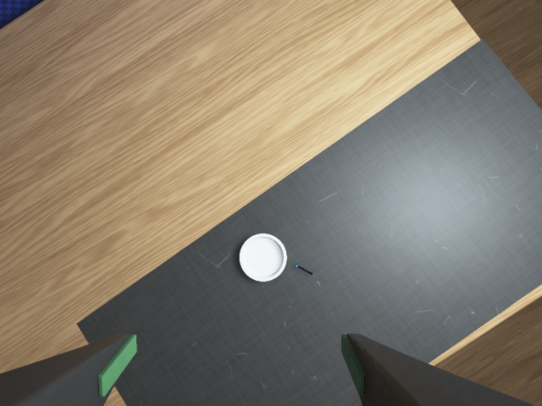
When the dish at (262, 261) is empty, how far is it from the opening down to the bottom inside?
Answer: Approximately 9 millimeters.
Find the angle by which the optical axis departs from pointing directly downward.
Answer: Approximately 6°.
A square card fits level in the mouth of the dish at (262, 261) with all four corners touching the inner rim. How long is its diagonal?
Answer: Approximately 50 millimeters.
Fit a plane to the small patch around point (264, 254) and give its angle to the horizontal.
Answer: Approximately 0°.
